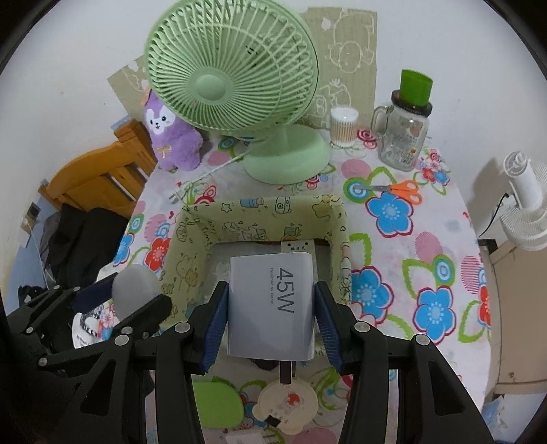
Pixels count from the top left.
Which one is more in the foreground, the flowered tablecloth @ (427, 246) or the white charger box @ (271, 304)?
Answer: the white charger box
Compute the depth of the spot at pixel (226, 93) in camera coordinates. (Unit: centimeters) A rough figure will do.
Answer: roughly 18cm
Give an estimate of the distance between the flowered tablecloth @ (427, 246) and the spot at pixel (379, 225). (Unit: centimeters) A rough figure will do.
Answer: roughly 9cm
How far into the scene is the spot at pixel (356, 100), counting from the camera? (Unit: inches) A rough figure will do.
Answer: roughly 14in
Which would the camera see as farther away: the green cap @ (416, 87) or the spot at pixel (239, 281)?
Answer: the green cap @ (416, 87)
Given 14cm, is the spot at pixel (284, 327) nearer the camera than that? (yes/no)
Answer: yes
